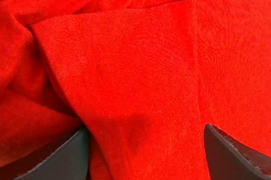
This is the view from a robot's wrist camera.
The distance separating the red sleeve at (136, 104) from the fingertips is 3.0 cm.
